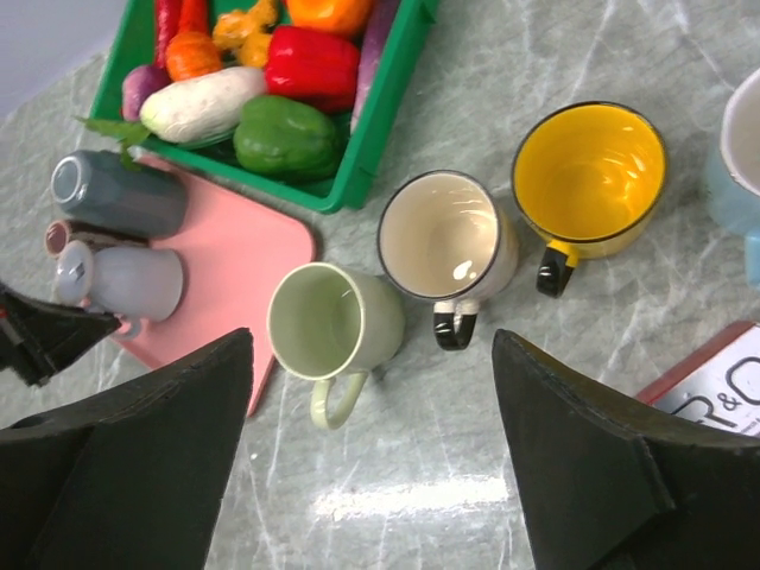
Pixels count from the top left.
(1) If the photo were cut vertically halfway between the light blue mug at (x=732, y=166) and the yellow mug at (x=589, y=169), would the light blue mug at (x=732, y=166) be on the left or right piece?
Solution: right
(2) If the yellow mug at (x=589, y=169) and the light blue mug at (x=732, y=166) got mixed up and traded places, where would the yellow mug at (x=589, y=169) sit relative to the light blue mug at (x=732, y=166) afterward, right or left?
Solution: right
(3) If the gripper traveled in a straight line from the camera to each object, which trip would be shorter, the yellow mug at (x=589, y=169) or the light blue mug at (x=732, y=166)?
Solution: the light blue mug
